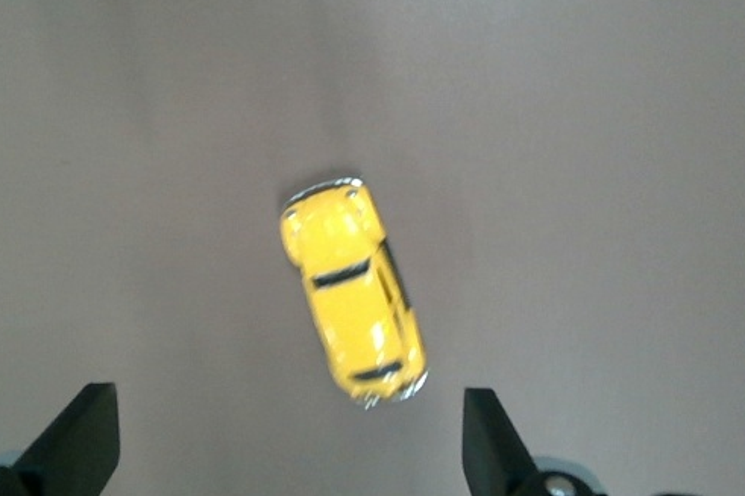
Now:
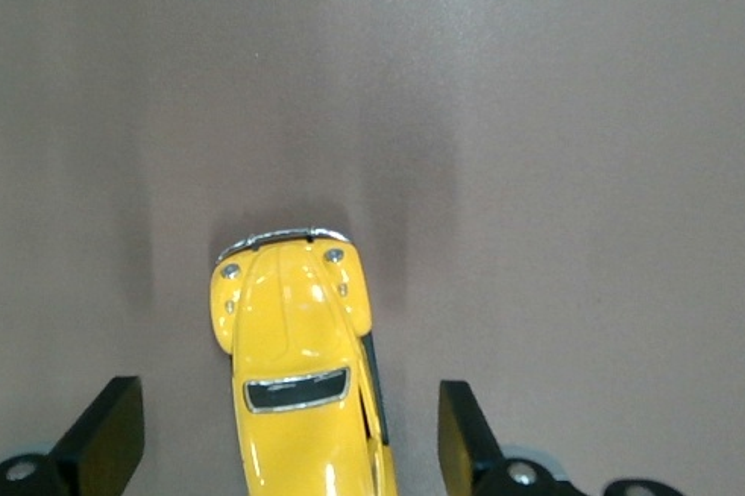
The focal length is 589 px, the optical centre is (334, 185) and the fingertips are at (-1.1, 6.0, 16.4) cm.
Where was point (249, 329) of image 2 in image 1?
[307, 247]
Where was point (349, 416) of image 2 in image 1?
[373, 286]
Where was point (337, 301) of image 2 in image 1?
[357, 221]
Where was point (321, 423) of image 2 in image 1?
[357, 292]
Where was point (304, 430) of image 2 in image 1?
[347, 297]
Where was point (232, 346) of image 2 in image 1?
[298, 260]
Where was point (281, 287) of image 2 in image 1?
[323, 219]
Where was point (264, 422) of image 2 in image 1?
[323, 296]
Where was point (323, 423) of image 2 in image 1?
[358, 292]
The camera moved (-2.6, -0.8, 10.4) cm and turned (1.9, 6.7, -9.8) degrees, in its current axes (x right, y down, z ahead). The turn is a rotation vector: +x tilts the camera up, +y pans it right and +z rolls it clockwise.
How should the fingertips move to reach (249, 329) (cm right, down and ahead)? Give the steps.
Same point in image 1: (307, 247)
Lens distortion: small
Corrected for the turn = (307, 247) rotated by (-1.9, -6.7, 9.8) degrees = (225, 256)
Disparity in y = 256 - 329 = -73 px
Pixels from centre = 256 - 185 = 71 px
Depth = (focal length * move down - pixels from centre * move ahead) / disparity = (589 * (-0.8) - 71 * 10.4) / (-73) = (-471.2 - 738.4) / (-73) = -1209.6 / (-73) = 16.6 cm
Right of the camera = (x - centre x) * depth / focal length = (249 - 334) * 16.6 / 589 = -2.4 cm
Down from the camera = (y - centre y) * depth / focal length = (329 - 185) * 16.6 / 589 = 4.1 cm
Offset = (right, down, depth) - fingertips = (-2.4, 4.1, 16.6) - (-1.1, 6.0, 16.4) = (-1.3, -1.9, 0.2) cm
Would the fingertips close on that exact spot? no
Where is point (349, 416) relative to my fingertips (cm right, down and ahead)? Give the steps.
Same point in image 1: (373, 286)
Lens distortion: small
Corrected for the turn = (373, 286) rotated by (-1.9, -6.7, 9.8) degrees = (285, 306)
Disparity in y = 306 - 416 = -110 px
Pixels from centre = 306 - 185 = 121 px
Depth = (focal length * move down - pixels from centre * move ahead) / disparity = (589 * (-0.8) - 121 * 10.4) / (-110) = (-471.2 - 1258.4) / (-110) = -1729.6 / (-110) = 15.7 cm
Right of the camera = (x - centre x) * depth / focal length = (349 - 334) * 15.7 / 589 = 0.4 cm
Down from the camera = (y - centre y) * depth / focal length = (416 - 185) * 15.7 / 589 = 6.2 cm
Offset = (right, down, depth) - fingertips = (0.4, 6.2, 15.7) - (-1.1, 6.0, 16.4) = (1.5, 0.2, -0.7) cm
Would the fingertips close on that exact spot? yes
